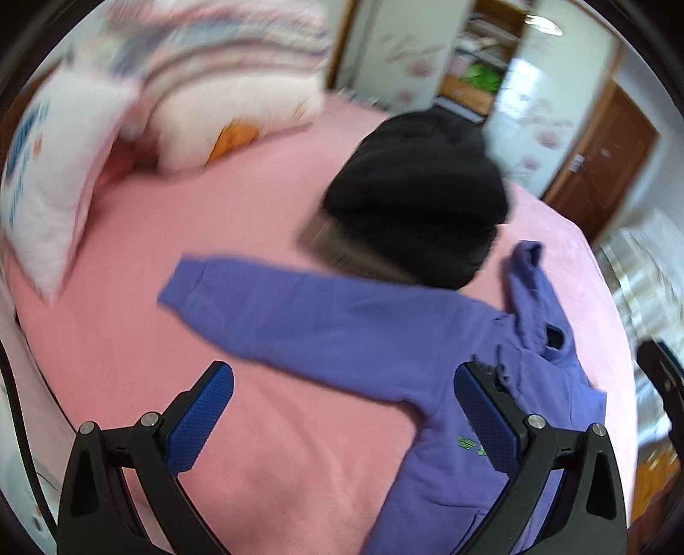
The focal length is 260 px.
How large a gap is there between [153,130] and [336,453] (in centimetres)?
65.9

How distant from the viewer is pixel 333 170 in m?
0.65

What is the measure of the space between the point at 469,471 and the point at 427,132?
1.693 feet

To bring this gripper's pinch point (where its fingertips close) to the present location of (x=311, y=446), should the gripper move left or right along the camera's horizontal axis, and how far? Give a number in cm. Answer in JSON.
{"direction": "left", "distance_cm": 3.3}

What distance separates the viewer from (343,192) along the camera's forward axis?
344 millimetres

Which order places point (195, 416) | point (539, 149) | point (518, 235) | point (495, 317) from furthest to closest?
1. point (539, 149)
2. point (518, 235)
3. point (495, 317)
4. point (195, 416)

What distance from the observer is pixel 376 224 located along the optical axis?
0.36 m

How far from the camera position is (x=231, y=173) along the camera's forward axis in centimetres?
53.9

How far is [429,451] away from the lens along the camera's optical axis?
264 mm

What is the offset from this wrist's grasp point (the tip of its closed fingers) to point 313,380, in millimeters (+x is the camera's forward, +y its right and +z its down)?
(175, -34, 74)

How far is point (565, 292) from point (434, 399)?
654 mm

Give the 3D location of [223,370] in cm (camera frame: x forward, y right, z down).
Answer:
(9.7, -4.8, 3.3)

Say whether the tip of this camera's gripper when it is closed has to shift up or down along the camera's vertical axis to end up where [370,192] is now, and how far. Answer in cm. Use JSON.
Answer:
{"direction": "up", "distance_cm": 16.3}

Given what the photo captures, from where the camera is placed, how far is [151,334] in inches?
10.93

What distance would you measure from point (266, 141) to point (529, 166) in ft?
6.70

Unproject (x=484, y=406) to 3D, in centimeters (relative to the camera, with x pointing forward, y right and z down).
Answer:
(7.6, 5.0, 4.0)

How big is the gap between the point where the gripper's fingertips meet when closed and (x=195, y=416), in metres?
0.08

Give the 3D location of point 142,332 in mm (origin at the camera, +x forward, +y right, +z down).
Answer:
(274, -265, 56)

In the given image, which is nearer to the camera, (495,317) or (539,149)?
(495,317)

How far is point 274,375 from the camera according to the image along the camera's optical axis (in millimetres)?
299

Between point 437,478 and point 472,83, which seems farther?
point 472,83

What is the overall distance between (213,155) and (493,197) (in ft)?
1.97

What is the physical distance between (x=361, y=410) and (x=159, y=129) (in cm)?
63.1

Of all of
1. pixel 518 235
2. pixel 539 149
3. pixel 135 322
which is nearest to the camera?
pixel 135 322

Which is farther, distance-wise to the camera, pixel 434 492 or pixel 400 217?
pixel 400 217

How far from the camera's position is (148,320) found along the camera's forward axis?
0.941 feet

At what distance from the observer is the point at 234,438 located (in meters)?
0.24
